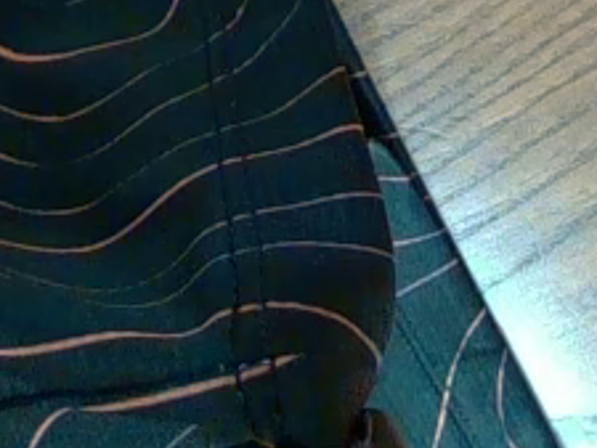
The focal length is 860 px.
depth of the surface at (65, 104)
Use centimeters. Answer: about 17.8 cm
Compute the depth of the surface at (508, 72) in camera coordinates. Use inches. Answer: about 7.1 in
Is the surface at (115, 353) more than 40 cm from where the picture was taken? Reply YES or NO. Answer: NO
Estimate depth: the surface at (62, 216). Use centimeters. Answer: about 18.6 cm
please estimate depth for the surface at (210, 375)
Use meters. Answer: about 0.189 m
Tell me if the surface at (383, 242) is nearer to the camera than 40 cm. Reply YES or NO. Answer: YES
